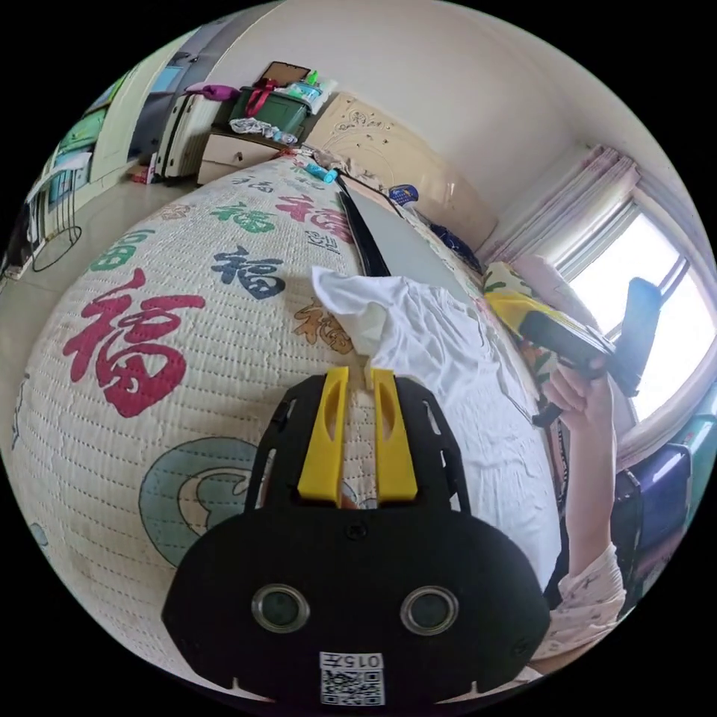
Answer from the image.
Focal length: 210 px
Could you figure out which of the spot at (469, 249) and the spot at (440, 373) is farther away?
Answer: spot at (469, 249)
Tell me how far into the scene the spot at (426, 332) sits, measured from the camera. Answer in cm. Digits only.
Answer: 42.9
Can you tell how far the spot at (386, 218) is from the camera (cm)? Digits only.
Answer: 107.4
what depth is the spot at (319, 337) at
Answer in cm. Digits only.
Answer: 28.9
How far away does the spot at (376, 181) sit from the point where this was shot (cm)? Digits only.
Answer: 176.0
